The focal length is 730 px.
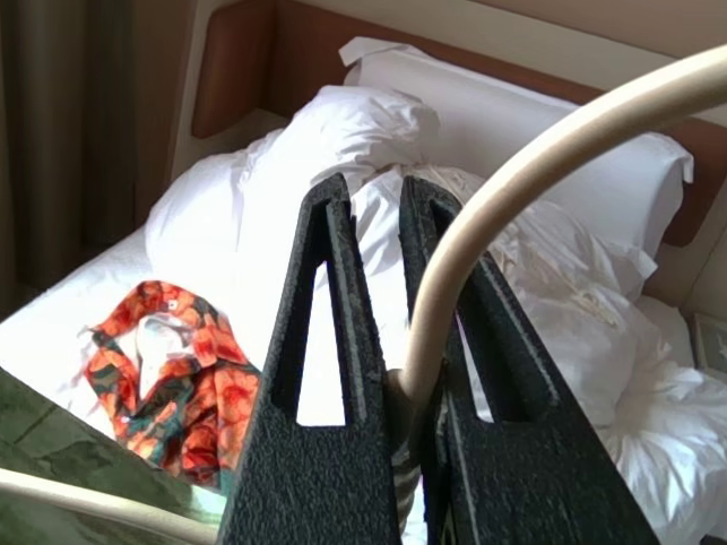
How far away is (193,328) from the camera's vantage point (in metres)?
1.185

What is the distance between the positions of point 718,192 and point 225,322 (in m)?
1.168

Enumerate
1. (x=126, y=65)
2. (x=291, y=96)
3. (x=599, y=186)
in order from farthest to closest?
(x=126, y=65) → (x=291, y=96) → (x=599, y=186)

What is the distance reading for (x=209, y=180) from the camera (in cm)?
139.7

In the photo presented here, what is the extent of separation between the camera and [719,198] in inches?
67.26

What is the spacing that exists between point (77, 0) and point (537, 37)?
4.088 feet

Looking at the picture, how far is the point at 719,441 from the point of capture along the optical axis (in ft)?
3.983

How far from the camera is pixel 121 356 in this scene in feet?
3.953

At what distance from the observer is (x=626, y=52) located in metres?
1.513

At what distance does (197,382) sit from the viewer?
1.085 m

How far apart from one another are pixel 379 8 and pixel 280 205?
0.691 m

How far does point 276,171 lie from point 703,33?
948 mm

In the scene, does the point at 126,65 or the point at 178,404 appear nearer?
the point at 178,404

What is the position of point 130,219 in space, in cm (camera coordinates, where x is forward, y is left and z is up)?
(229.6, 75.4, 17.3)

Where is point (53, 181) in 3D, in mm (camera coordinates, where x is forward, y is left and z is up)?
(2053, 905, 267)

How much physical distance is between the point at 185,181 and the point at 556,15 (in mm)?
879

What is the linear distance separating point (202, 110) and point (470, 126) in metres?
0.615

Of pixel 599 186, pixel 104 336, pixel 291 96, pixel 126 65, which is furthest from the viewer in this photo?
pixel 126 65

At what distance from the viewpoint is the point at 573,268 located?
133.0 centimetres

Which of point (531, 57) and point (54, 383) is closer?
point (54, 383)

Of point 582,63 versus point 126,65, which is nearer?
point 582,63

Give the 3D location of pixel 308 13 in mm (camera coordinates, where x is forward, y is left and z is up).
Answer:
(1678, 135, 615)

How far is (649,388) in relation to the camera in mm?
1287
